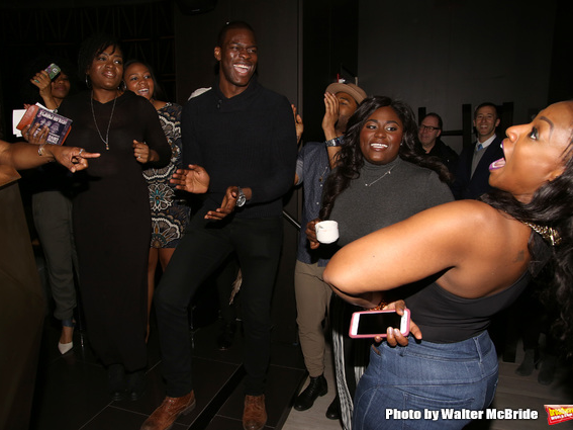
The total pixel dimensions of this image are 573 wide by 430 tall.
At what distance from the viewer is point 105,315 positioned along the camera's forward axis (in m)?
2.35

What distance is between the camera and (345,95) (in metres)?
2.57

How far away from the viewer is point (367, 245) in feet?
3.14

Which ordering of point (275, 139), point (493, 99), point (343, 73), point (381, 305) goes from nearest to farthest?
point (381, 305) → point (275, 139) → point (343, 73) → point (493, 99)

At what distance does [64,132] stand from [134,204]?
0.54 meters

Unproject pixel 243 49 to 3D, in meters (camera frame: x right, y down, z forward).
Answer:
(-0.25, -0.94, 2.20)

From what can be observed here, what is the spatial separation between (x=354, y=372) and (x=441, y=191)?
3.08 feet

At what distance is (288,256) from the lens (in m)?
3.10

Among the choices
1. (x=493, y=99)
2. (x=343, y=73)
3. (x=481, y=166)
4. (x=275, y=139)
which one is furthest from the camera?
(x=493, y=99)

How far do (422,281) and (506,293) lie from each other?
0.73 feet

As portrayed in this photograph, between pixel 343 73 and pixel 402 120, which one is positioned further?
pixel 343 73

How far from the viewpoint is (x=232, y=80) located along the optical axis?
2215 mm

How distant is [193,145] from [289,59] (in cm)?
112

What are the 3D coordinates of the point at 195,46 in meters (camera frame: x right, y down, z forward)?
(-0.73, -1.35, 3.11)

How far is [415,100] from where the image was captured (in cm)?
626

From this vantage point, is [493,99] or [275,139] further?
[493,99]

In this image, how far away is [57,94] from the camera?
10.2 ft

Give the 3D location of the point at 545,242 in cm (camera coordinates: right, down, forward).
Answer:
(66, 7, 97)

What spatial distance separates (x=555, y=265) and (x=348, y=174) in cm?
109

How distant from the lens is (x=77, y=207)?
88.6 inches

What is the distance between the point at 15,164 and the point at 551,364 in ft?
11.9

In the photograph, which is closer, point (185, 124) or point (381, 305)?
point (381, 305)

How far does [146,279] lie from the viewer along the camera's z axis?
8.03 feet
